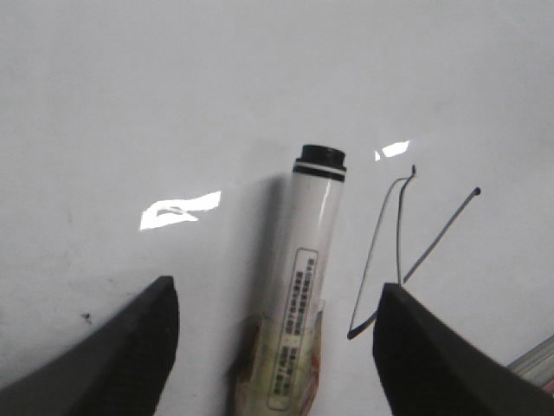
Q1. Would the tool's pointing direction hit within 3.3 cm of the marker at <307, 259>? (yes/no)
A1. Yes.

